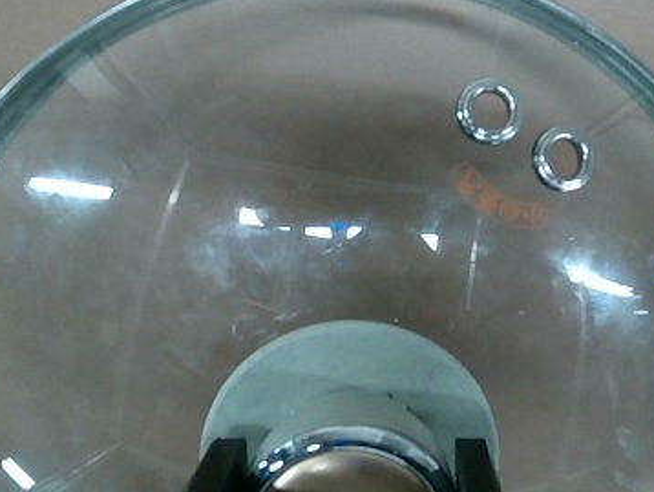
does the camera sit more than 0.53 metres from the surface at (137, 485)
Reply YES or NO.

NO

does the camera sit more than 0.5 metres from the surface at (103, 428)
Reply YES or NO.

NO

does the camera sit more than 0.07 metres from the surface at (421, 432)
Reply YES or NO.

YES

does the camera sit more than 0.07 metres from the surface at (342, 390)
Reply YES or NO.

YES

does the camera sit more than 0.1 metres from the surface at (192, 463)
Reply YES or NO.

YES

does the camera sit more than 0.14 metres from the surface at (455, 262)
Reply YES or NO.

YES

